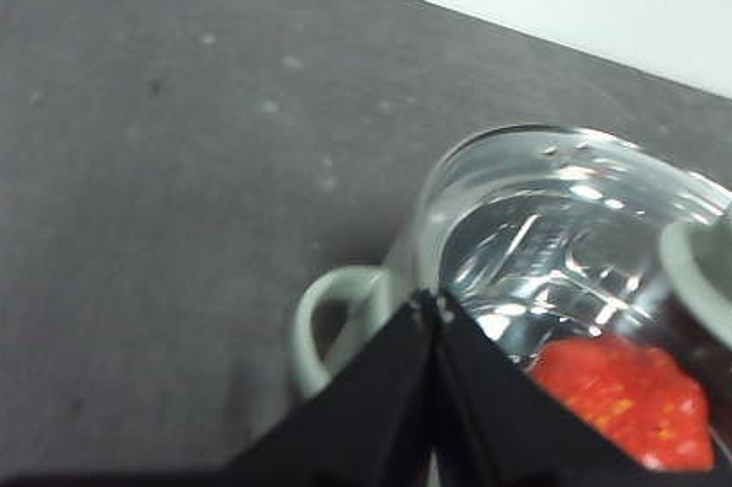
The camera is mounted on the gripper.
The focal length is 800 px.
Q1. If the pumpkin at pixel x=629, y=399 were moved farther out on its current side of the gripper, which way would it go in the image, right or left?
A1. right

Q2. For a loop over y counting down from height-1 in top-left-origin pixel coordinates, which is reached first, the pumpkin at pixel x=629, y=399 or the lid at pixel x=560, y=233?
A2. the pumpkin

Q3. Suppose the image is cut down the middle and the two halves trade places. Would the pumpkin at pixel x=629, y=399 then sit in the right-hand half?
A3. no

